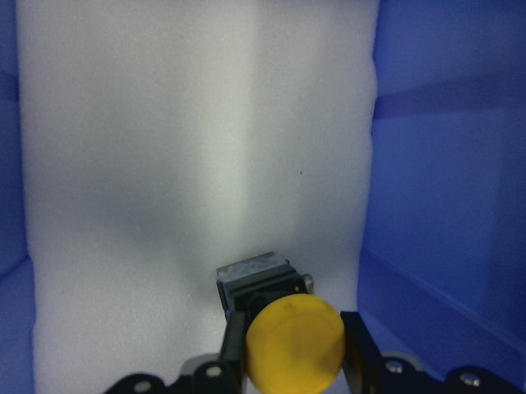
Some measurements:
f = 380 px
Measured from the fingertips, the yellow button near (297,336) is 0.029 m away.
